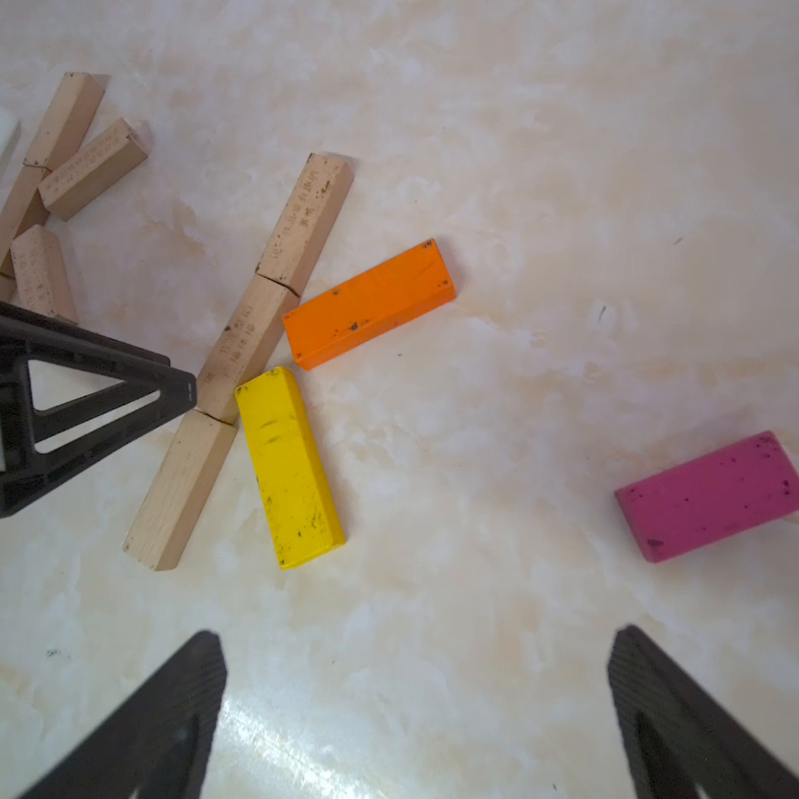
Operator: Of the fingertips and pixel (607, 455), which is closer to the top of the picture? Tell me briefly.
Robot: Pixel (607, 455) is closer to the top edge than the fingertips.
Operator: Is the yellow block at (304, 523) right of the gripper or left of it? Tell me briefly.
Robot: Left!
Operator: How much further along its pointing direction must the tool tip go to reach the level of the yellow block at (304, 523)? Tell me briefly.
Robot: 10.1 cm more.
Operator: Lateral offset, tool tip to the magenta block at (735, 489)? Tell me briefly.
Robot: My estimate is 12.5 cm to the right.
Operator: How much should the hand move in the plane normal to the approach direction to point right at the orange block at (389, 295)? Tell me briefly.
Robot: It's 1.1 cm to the left and 3.1 cm up.
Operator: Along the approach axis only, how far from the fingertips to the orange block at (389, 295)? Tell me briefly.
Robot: Something like 16.4 cm.
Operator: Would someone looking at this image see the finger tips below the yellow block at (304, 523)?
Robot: Yes.
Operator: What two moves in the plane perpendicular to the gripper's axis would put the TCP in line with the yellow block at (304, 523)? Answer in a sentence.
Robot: Move the gripper 5.0 cm to the left and 5.3 cm down.
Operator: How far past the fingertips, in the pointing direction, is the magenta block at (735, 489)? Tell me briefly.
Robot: I'd say 7.8 cm.
